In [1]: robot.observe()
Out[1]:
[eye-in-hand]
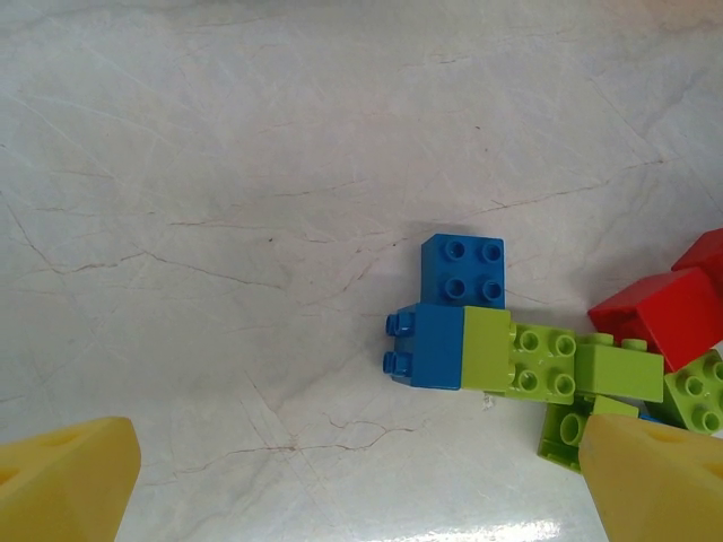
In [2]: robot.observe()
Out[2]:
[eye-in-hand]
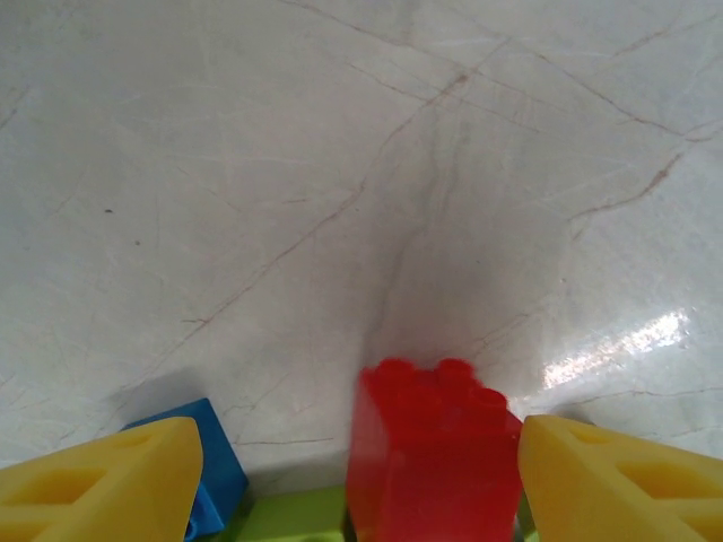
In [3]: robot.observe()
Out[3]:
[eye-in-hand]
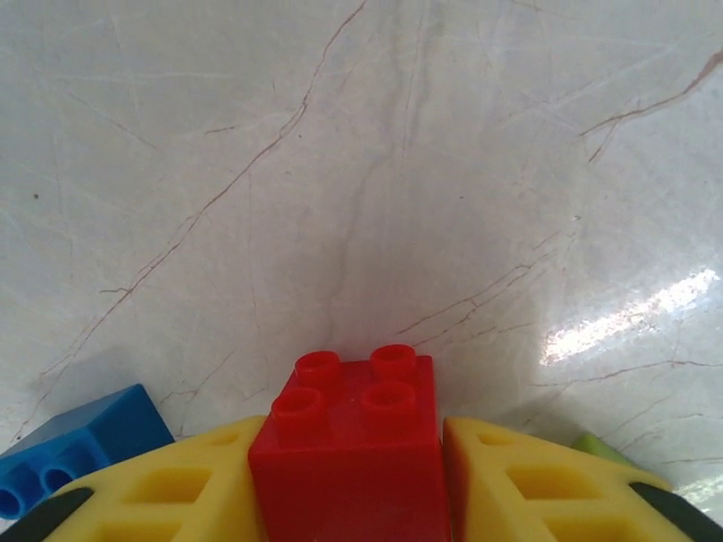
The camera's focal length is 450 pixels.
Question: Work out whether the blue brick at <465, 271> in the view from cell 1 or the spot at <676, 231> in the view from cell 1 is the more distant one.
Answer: spot at <676, 231> in the view from cell 1

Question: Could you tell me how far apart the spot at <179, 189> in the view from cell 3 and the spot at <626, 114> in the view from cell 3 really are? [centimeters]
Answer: 9.0

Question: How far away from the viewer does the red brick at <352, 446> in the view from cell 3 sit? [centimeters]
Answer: 7.1

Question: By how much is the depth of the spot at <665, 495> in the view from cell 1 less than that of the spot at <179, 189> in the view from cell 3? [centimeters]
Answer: 2.6

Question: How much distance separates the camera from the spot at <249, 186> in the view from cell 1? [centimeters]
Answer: 19.9

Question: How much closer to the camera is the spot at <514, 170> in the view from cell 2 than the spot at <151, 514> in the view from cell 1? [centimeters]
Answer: 6.0

